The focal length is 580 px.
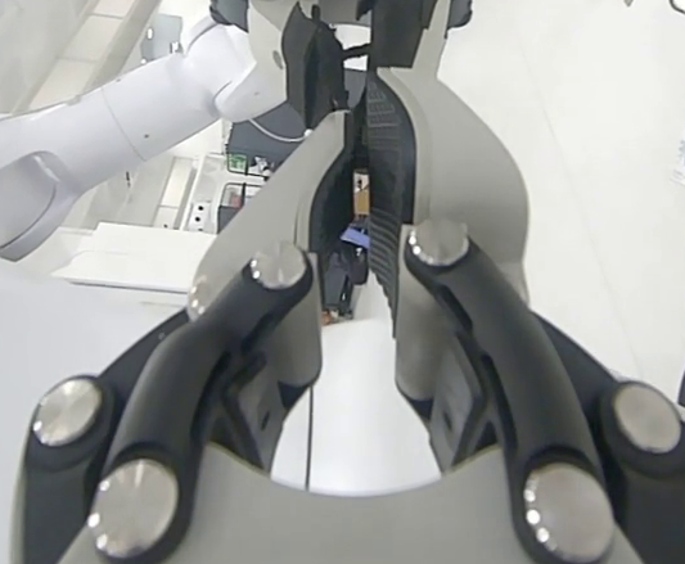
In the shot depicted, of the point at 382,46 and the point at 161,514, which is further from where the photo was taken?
the point at 382,46

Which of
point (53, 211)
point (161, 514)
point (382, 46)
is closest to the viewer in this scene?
point (161, 514)

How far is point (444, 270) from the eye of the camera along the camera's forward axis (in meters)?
0.085

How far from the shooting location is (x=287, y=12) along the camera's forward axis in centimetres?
16.5

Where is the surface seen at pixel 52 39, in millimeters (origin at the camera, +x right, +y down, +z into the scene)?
(-3524, -2905, 6454)

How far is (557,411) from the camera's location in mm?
74

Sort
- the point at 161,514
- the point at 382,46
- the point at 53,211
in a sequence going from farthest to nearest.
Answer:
the point at 53,211
the point at 382,46
the point at 161,514

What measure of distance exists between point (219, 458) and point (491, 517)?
3.1cm

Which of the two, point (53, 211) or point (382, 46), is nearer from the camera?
point (382, 46)

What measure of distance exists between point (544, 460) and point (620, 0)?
1907 millimetres

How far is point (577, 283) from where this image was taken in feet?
6.106

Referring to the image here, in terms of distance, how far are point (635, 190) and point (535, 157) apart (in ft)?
2.142

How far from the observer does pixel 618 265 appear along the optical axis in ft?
5.393

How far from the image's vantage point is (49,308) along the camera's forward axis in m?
0.426

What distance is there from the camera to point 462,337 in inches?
3.38

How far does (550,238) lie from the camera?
2.026m

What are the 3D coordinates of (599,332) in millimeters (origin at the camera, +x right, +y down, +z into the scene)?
(749, 122, 1756)

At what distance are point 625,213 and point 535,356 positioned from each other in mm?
1715

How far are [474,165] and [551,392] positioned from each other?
3.9cm

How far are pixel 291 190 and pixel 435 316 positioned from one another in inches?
1.33

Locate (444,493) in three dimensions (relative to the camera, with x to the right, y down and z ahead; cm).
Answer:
(1.1, 2.1, 7.1)

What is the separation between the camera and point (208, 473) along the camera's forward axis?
7.3cm
